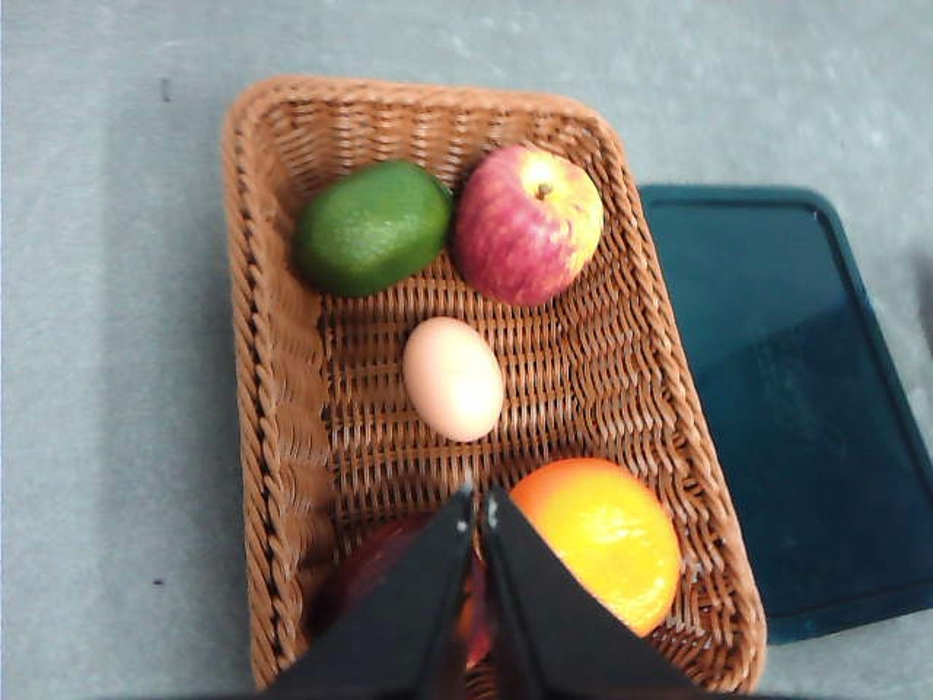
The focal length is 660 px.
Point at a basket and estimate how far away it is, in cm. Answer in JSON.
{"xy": [341, 458], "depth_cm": 30.4}
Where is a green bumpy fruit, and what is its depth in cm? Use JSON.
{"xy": [373, 226], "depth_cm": 29.3}
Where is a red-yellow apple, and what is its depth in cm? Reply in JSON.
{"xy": [529, 212], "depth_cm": 29.8}
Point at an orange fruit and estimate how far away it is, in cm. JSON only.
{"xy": [598, 516], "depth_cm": 26.5}
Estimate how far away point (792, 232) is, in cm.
44.9
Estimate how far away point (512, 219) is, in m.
0.298
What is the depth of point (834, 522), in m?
0.373
